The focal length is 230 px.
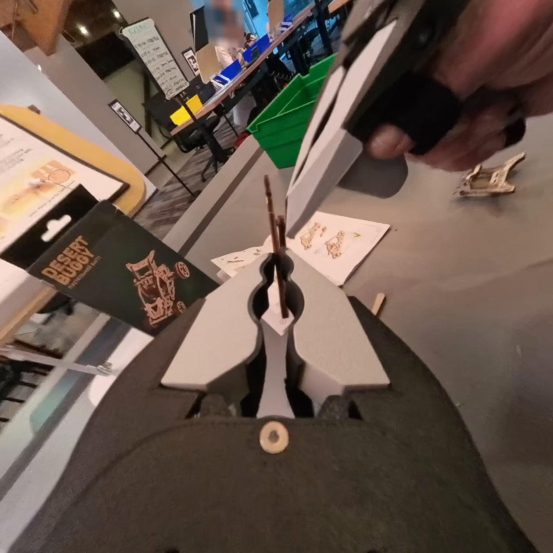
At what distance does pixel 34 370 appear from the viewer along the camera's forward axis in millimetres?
1997

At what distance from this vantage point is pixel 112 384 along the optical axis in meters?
0.06

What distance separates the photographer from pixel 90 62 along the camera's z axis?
4.93 m

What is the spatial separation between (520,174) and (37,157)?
532 mm

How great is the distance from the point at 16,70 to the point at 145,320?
5.10 meters

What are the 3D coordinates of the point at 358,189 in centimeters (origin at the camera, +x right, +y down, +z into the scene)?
(4.8, -5.1, 13.7)

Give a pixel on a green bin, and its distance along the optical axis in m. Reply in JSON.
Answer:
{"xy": [287, 125], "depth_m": 0.412}

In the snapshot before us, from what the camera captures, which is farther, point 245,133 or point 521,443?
point 245,133

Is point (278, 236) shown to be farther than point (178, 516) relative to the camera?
Yes

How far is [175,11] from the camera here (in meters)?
4.82

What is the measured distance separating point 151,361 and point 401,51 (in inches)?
5.61

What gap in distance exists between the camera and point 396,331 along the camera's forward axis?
19.8 cm

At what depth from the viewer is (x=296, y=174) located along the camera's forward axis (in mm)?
146

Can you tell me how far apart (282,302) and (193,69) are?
4190 millimetres

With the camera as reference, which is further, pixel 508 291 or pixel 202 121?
pixel 202 121

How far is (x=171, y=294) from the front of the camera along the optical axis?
27.0 cm

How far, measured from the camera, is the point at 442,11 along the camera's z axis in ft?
0.28

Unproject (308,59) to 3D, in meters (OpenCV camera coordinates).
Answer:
(0.521, -3.522, 3.760)
